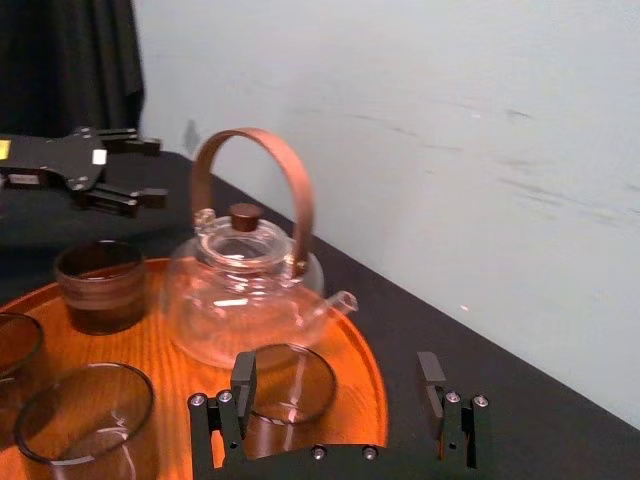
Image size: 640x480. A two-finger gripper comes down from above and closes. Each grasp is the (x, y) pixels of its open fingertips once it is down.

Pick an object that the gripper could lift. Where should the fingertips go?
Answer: [[45, 296], [158, 279]]

